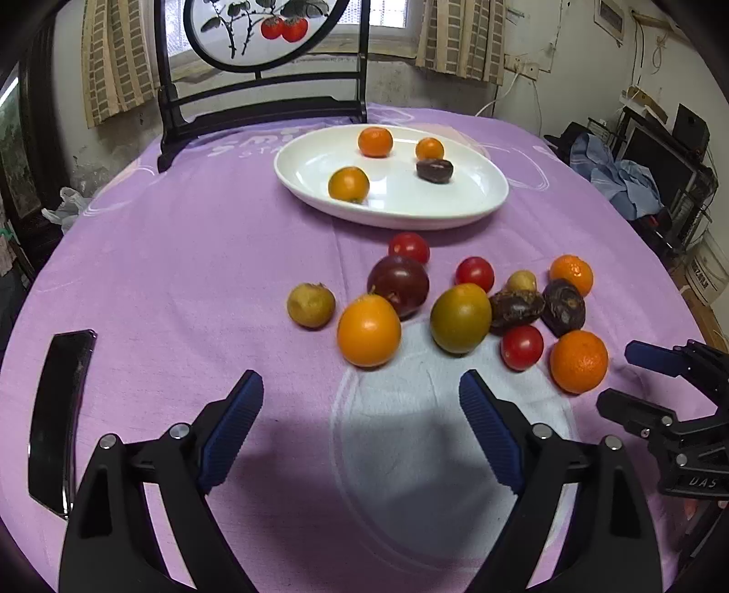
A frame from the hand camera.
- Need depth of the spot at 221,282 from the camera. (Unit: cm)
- Estimated at 19.1 cm.
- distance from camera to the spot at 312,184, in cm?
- Maybe 27.4 cm.
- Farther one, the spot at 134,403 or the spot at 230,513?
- The spot at 134,403 is the farther one.
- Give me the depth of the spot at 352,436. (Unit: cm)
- Approximately 13.2 cm.
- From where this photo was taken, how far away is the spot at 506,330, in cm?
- 16.0 cm or so.
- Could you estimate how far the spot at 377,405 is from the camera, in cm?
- Its depth is about 14.3 cm.
